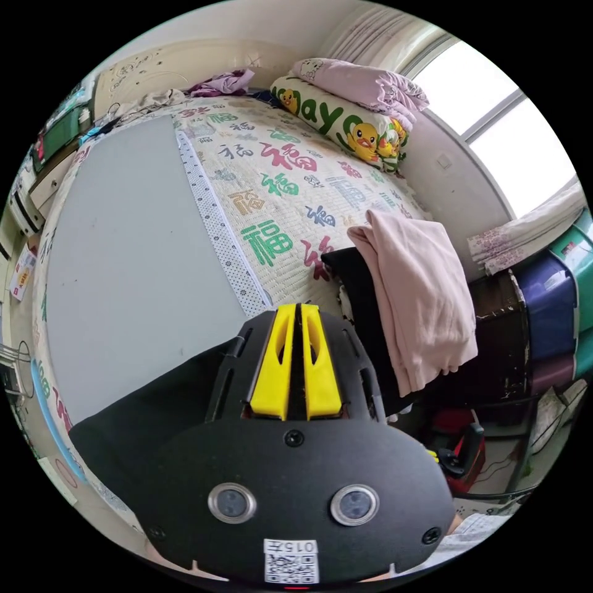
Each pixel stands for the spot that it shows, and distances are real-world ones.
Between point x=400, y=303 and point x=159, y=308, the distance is seventeen inches.
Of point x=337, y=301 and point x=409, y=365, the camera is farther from point x=337, y=301.
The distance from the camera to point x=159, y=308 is nine inches.
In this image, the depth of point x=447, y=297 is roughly eleven inches.
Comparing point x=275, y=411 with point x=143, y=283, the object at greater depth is point x=143, y=283.
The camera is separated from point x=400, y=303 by twelve inches.
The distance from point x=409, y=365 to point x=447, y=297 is six inches.
